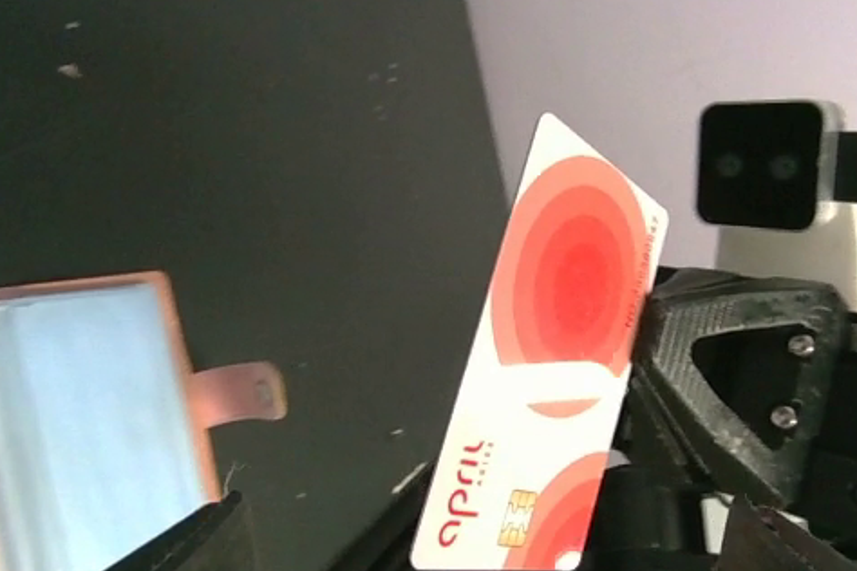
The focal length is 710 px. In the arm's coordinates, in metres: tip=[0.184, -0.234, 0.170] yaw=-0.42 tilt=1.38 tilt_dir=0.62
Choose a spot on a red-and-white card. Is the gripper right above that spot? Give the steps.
Red-and-white card: at (521, 467)
Where the gripper would land: left of the picture
Error right in the picture ~ 0.038 m
Error up in the picture ~ 0.023 m
Picture right, in the arm's axes = (cos(yaw), sin(yaw)) = (cos(-0.42), sin(-0.42)) = (0.913, -0.408)
Picture up, in the arm's axes = (-sin(yaw), cos(yaw)) = (0.408, 0.913)
Move = error right * picture right + error up * picture up = 0.038 * (0.913, -0.408) + 0.023 * (0.408, 0.913) = (0.044, 0.005) m
New position = tip + move = (0.184, -0.234) + (0.044, 0.005) = (0.228, -0.229) m
Length of the move = sqrt(0.044**2 + 0.005**2) = 0.044 m
Lined up (within 0.02 m)? 0.044 >= 0.02, so no
